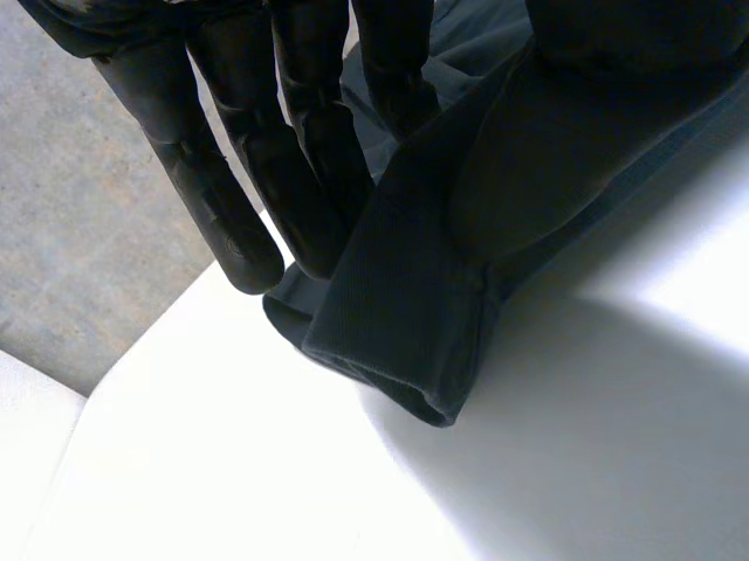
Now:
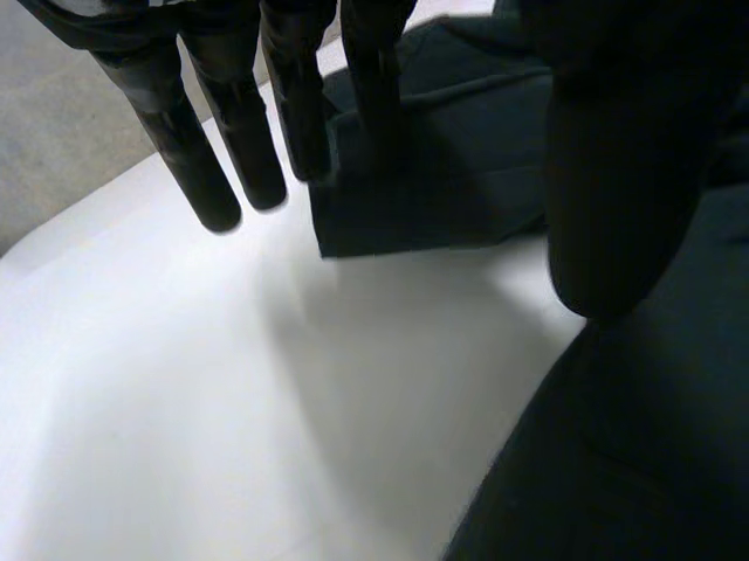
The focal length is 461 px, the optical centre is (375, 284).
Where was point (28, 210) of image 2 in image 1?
[104, 353]
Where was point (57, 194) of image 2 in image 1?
[125, 333]
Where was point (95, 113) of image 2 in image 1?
[145, 259]
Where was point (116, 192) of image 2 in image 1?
[171, 318]
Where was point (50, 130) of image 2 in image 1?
[113, 282]
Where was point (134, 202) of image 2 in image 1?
[185, 320]
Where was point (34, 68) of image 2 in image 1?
[96, 237]
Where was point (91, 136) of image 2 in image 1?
[145, 278]
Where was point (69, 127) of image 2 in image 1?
[127, 276]
